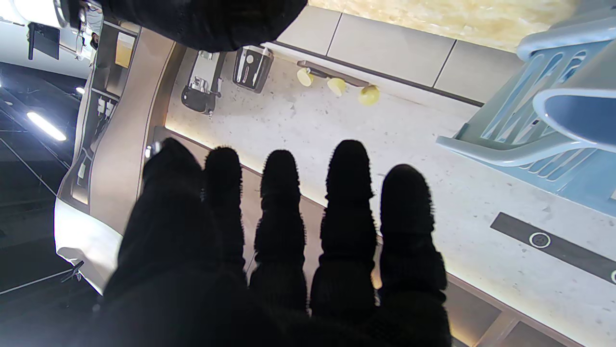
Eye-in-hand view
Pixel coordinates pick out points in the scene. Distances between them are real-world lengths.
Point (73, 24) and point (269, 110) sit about 20 inches from each other.
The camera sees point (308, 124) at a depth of 25 inches.
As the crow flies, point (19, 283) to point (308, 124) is 127 inches.
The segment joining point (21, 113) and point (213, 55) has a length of 150 inches.
